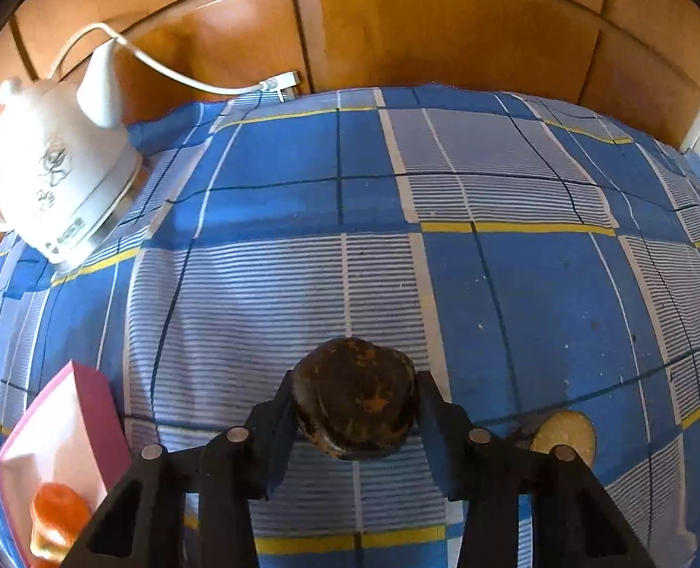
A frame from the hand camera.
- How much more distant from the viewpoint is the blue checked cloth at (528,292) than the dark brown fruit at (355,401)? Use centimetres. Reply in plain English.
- The blue checked cloth at (528,292) is farther by 5.0cm.
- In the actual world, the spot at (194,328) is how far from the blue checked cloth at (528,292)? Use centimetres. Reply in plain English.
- That's roughly 17.7cm.
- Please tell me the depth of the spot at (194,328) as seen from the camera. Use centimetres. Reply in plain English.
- It's 13.3cm away.
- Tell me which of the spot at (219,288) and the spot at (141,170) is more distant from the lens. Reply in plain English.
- The spot at (141,170) is the more distant one.
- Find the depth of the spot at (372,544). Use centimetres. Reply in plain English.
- 8.5cm or so.
